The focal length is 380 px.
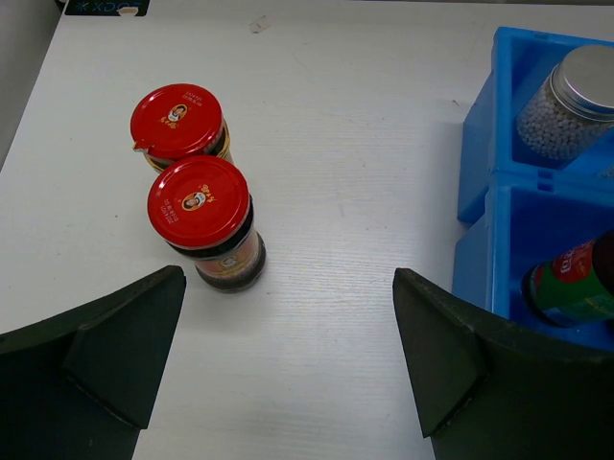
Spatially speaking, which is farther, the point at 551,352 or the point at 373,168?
the point at 373,168

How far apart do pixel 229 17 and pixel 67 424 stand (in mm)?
527

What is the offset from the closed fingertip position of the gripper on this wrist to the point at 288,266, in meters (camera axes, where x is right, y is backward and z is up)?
(-0.006, -0.214, -0.015)

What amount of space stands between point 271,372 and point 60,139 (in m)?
0.349

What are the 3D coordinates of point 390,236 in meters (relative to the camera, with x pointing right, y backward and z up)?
(0.090, -0.374, -0.003)

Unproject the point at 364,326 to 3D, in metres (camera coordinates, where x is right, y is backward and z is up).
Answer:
(0.058, -0.342, -0.084)

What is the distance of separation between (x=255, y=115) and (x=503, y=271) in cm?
30.7

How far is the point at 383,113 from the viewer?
0.430 m

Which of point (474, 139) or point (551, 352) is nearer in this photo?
point (551, 352)

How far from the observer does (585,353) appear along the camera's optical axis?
0.064 meters

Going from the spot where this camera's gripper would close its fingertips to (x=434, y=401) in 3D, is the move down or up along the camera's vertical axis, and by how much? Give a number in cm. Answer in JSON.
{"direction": "down", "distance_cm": 2.9}

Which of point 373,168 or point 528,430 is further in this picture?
point 373,168

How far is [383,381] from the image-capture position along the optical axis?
32.4 cm

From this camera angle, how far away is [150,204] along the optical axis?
9.48 inches

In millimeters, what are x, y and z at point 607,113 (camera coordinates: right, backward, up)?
(204, -247, 80)

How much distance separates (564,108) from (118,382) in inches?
12.20

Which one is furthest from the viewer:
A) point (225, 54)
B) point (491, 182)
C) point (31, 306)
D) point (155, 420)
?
point (225, 54)

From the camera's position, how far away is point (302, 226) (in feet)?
1.244

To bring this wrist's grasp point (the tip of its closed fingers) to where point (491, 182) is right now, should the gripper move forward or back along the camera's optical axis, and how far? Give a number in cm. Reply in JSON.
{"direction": "forward", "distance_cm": 12.5}

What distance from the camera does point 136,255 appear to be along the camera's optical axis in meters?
0.369

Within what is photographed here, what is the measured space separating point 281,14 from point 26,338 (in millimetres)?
518

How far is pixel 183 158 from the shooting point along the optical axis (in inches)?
10.14

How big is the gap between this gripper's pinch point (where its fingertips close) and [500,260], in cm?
17.1

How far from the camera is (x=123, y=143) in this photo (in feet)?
1.376

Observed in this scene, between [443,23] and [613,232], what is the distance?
0.367m

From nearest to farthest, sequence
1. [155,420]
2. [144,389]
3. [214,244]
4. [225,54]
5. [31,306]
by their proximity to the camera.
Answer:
[144,389] < [214,244] < [155,420] < [31,306] < [225,54]

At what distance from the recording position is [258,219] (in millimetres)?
383
